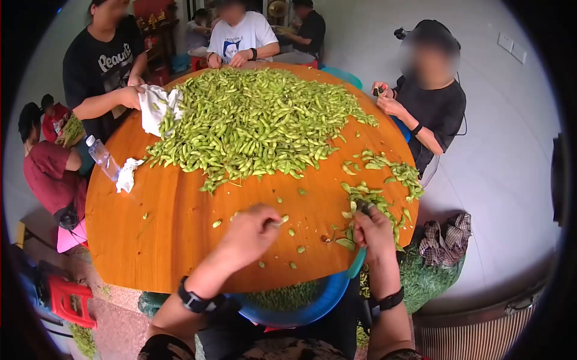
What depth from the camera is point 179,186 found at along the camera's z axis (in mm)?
434

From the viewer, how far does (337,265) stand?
1.139 feet

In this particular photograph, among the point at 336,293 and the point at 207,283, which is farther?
the point at 336,293

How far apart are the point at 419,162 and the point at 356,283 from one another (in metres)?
0.70

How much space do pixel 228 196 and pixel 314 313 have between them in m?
0.43

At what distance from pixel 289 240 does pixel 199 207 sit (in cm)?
22.5

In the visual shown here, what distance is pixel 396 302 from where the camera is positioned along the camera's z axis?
0.785ft

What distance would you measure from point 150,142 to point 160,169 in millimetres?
189

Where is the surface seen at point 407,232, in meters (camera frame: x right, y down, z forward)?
(0.323, 0.141, 0.394)

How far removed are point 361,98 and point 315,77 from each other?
251mm

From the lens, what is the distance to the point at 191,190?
16.93 inches

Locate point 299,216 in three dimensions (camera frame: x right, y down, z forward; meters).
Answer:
(0.033, 0.083, 0.408)

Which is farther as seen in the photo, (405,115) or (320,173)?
(405,115)

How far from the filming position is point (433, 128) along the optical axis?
0.58 m

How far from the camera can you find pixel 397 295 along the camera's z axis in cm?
24.4

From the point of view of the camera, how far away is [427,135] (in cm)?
60.9

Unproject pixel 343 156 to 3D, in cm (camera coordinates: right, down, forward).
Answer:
(17.0, -6.9, 52.2)

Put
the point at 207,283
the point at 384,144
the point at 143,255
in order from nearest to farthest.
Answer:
the point at 207,283 → the point at 143,255 → the point at 384,144

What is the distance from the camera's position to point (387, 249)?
0.28 m

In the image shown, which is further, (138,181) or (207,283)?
(138,181)

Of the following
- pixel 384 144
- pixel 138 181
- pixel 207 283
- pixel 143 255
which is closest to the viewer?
pixel 207 283

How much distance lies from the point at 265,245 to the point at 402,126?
76.4 centimetres

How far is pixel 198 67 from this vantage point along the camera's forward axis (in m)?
2.41
